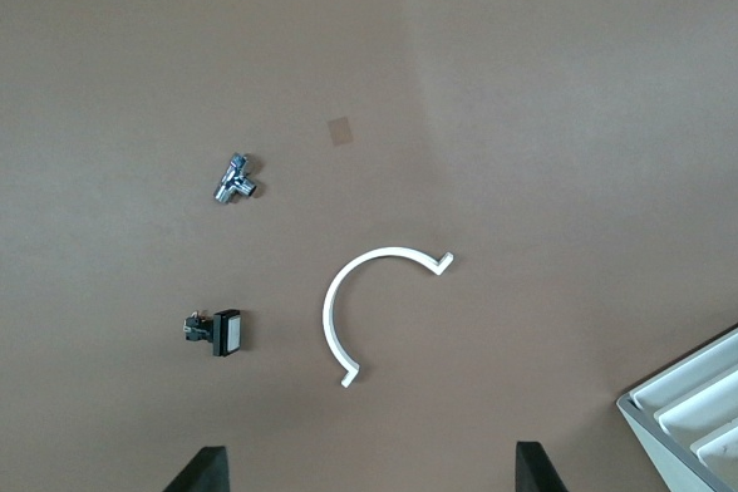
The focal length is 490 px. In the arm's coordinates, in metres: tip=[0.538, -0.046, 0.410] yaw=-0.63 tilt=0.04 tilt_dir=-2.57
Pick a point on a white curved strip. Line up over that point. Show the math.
White curved strip: at (406, 252)
Going straight down, the gripper lands at: (401, 279)
Error right in the image ≈ 0.005 m
Error up in the image ≈ 0.032 m
Image right, in the arm's axes = (cos(yaw), sin(yaw)) = (cos(-0.63), sin(-0.63)) = (0.808, -0.589)
Image up, in the arm's axes = (-sin(yaw), cos(yaw)) = (0.589, 0.808)
Move = error right * image right + error up * image up = 0.005 * (0.808, -0.589) + 0.032 * (0.589, 0.808) = (0.023, 0.023) m
Target = tip + move = (0.538, -0.046) + (0.023, 0.023) = (0.561, -0.023) m
Length of the move = sqrt(0.023^2 + 0.023^2) = 0.033 m
Lined up before moving (within 0.02 m)? 0.033 >= 0.02, so no
